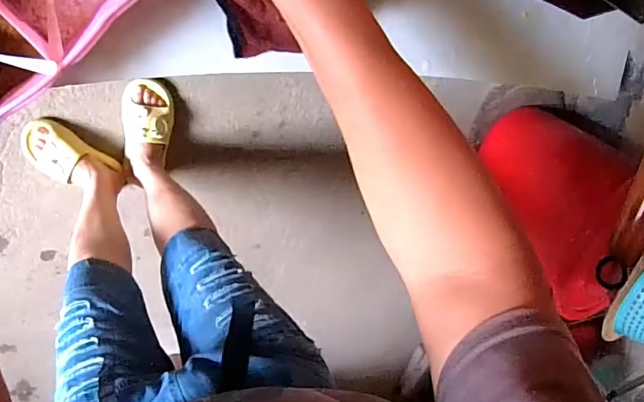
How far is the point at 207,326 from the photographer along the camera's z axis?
64.6 centimetres

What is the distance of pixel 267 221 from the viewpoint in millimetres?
1380

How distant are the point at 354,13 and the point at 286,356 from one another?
433 mm

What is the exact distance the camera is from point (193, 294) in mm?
685

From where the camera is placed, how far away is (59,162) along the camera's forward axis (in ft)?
3.167

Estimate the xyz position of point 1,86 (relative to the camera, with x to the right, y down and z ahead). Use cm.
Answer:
(-21.5, -8.8, 29.4)

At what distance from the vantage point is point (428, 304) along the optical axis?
0.310 m

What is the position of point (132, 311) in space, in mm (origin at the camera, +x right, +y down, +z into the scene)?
(-278, 162, 696)

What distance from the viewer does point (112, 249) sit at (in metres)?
0.826

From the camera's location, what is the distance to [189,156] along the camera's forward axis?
116.5 centimetres

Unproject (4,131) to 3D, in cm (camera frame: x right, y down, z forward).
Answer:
(-67.5, -17.4, 94.1)

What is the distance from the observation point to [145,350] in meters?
0.642

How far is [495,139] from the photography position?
147.3 cm
